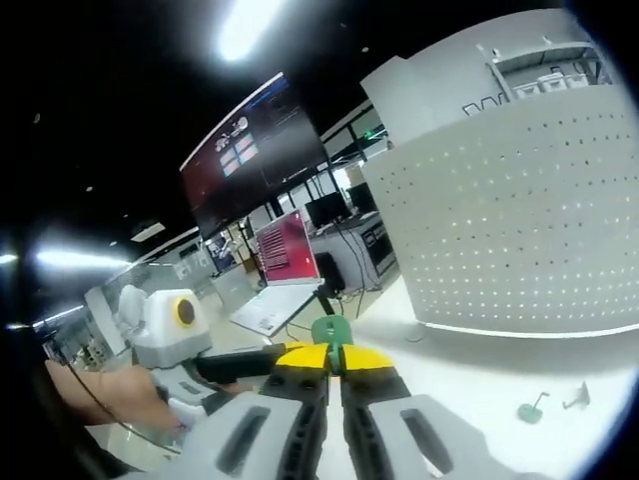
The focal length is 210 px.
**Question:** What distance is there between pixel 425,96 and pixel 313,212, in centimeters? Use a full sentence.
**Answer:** The segment joining pixel 425,96 and pixel 313,212 has a length of 224.4 cm.

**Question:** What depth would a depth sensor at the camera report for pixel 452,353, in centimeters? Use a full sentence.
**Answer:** The camera is separated from pixel 452,353 by 31.2 cm.

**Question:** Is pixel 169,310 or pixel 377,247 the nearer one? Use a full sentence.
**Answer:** Pixel 169,310 and pixel 377,247 differ in depth, and the closer of them is pixel 169,310.

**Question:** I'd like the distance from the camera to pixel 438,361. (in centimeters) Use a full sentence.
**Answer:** The range from the camera to pixel 438,361 is 31.3 cm.

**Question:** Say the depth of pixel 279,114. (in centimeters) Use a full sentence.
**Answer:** The range from the camera to pixel 279,114 is 51.1 cm.

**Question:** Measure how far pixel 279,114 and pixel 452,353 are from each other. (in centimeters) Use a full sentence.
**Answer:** The actual distance between pixel 279,114 and pixel 452,353 is close to 72.2 cm.

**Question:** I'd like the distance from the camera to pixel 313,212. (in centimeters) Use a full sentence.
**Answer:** From where the picture was taken, pixel 313,212 is about 299.0 cm away.

